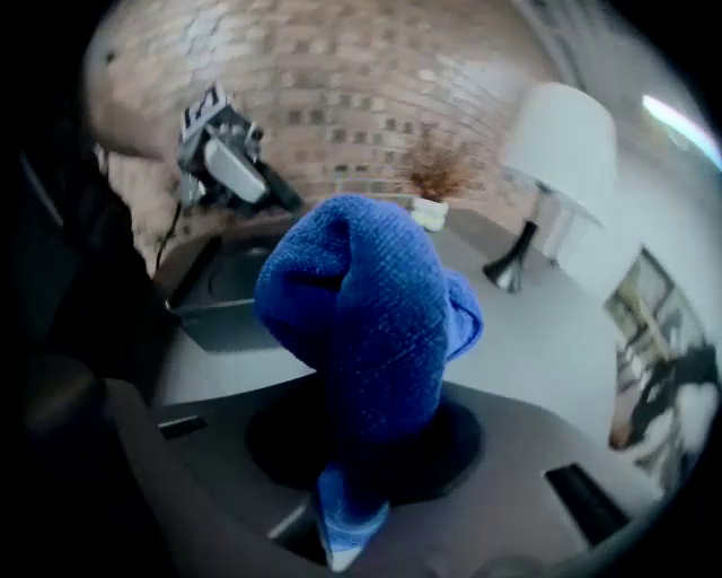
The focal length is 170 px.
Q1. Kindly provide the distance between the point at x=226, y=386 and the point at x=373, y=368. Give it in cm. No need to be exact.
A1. 17 centimetres

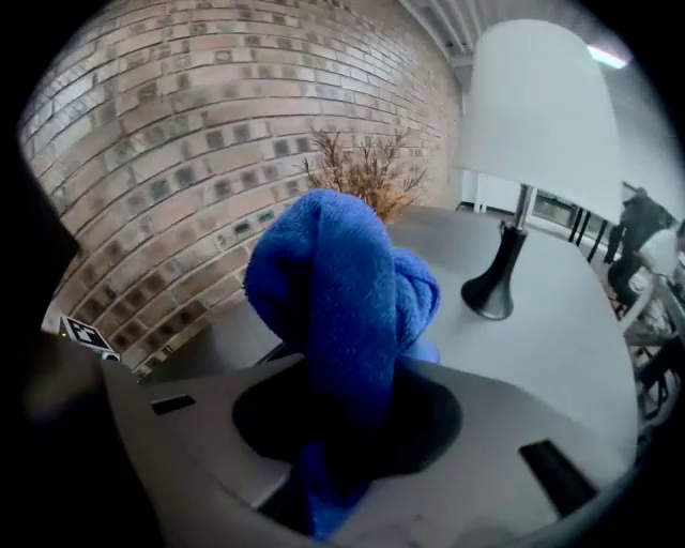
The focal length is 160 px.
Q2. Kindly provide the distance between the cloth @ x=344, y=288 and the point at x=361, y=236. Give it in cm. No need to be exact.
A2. 2 centimetres

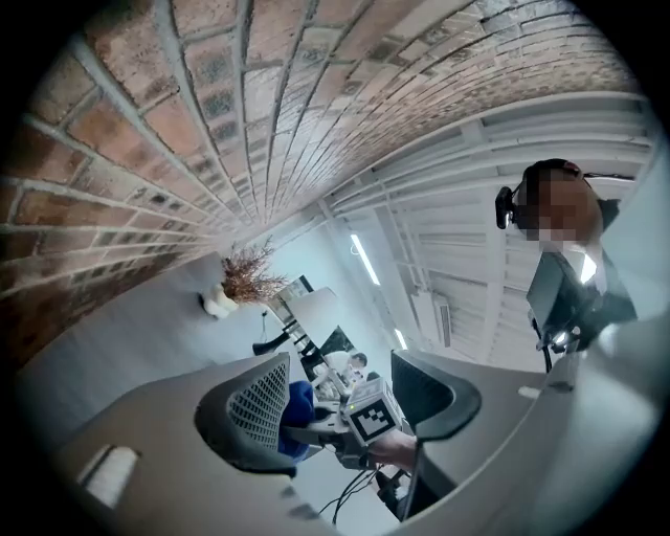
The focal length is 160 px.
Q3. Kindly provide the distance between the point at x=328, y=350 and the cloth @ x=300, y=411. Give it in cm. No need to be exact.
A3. 231 centimetres

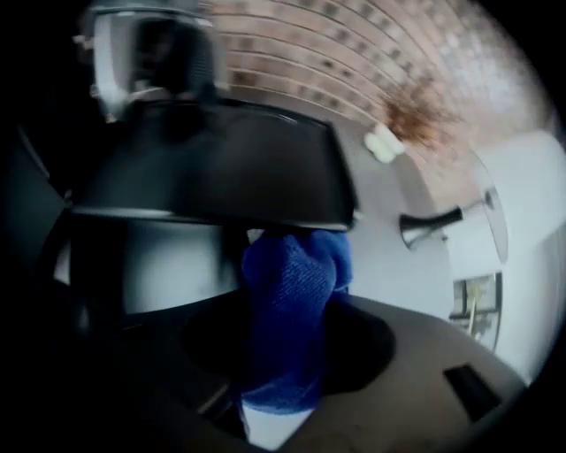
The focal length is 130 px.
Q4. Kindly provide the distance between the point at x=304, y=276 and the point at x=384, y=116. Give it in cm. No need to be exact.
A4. 77 centimetres

